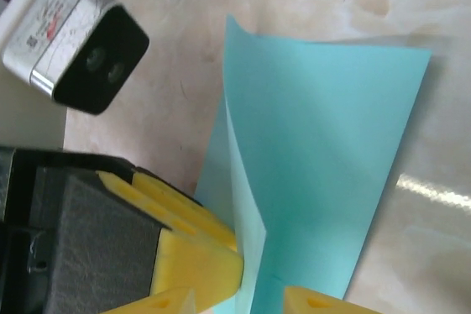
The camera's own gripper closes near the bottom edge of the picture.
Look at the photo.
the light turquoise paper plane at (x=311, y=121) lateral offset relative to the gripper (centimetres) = right 3
